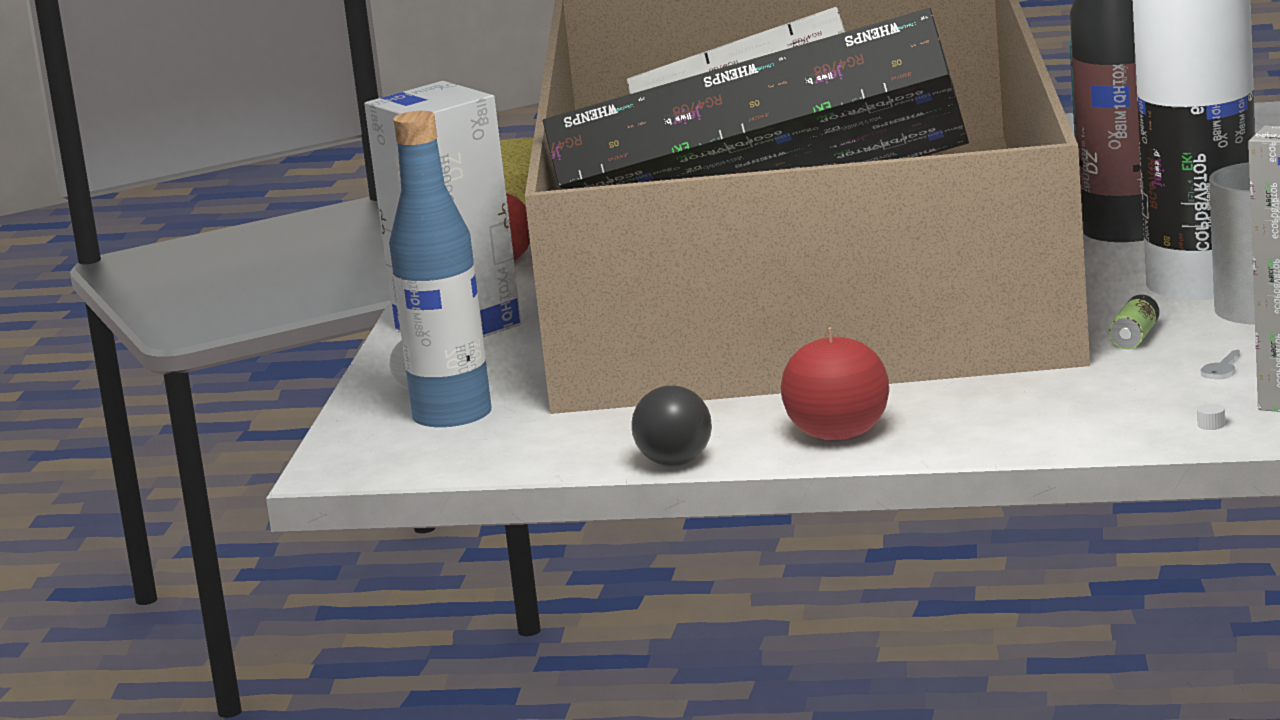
Q1. is pixel (389, 203) closer than 5 ft to the camera
(Y/N)
A1. N

Q2. How much distance separates the camera from the cap near (1211, 416) in feet?
A2. 7.2

Q3. Tell me the distance from the viewpoint to the box near (773, 112). I need it in feet.
A3. 7.8

Q4. Give the depth of the key near (1221, 367) relative to the camera. I need it in feet.
A4. 7.6

Q5. Along the viewing direction, how far away is the battery near (1134, 321) in feet?
A5. 7.8

Q6. Which is the closer of the two, pixel (1154, 639) or pixel (683, 272)?
A6. pixel (683, 272)

Q7. Which of these two is further from the camera: pixel (522, 190), pixel (475, 392)?
A7. pixel (522, 190)

